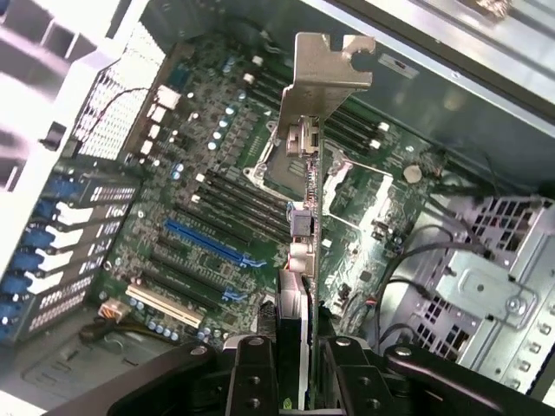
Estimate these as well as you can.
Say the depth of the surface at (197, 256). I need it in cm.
37.3 cm.
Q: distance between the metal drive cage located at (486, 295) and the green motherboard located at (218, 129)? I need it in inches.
12.0 in.
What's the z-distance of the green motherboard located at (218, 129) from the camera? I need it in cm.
36.5 cm.
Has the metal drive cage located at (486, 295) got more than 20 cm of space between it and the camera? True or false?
True.
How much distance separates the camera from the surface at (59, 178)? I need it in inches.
9.8 in.
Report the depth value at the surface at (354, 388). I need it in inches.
3.1 in.
